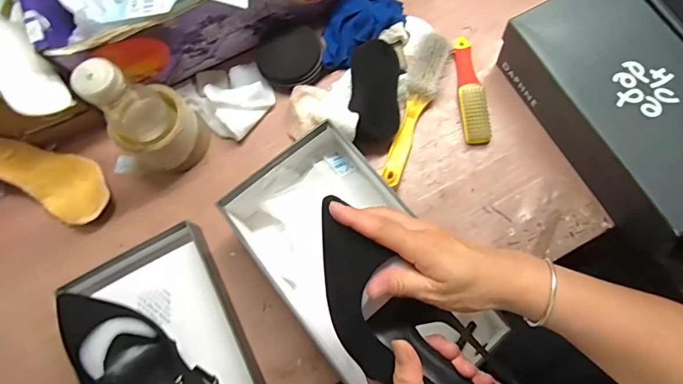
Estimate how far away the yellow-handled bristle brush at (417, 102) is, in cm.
58.7
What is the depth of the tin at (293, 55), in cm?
60.9
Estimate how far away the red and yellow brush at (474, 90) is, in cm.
59.9
